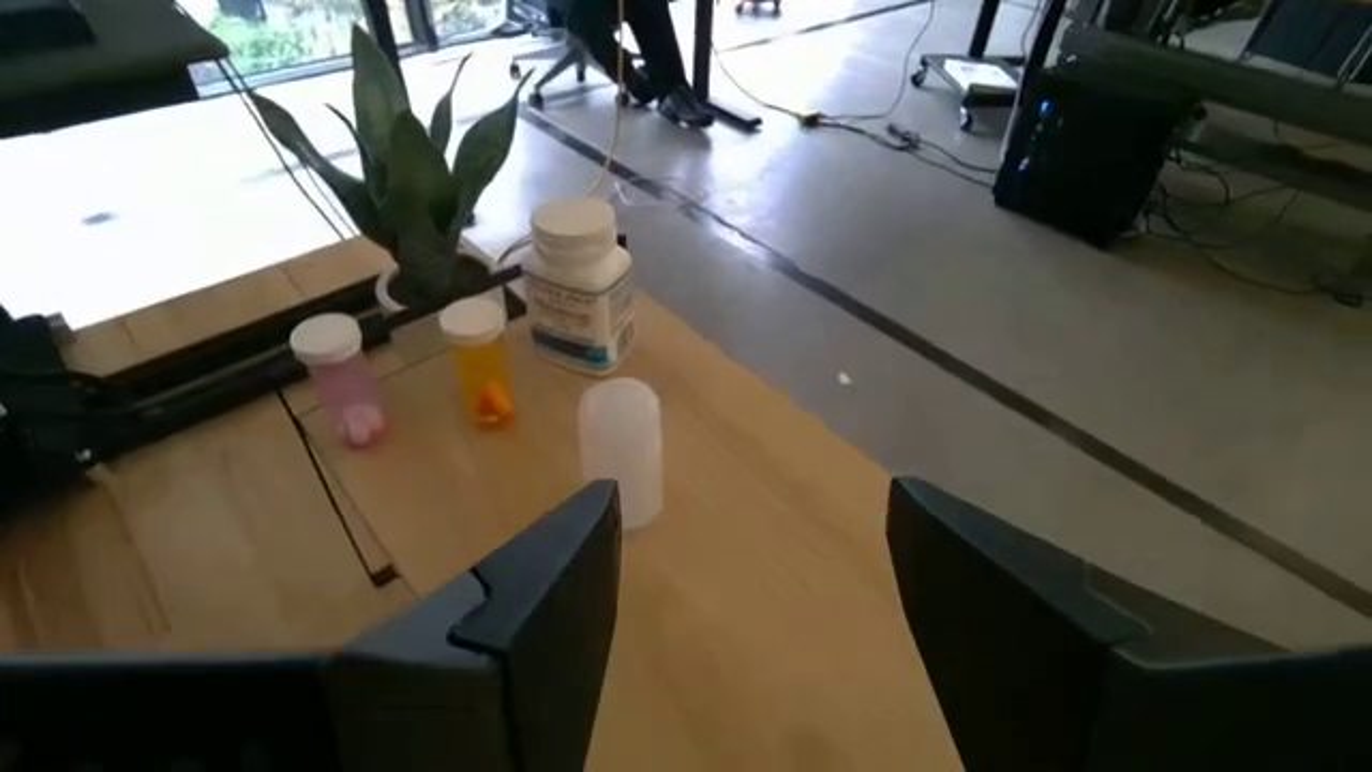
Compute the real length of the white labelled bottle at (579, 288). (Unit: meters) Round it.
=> Around 0.08 meters, longest side.
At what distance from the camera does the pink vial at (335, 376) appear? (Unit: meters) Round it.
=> That's 0.29 meters.
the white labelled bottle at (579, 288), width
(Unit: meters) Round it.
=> Probably around 0.05 meters.
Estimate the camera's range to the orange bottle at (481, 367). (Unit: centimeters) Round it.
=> It's roughly 32 centimeters from the lens.
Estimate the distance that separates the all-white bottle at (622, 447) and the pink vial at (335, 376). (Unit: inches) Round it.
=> Best guess: 5 inches.
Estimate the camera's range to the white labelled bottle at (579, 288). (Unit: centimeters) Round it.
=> 33 centimeters, roughly.
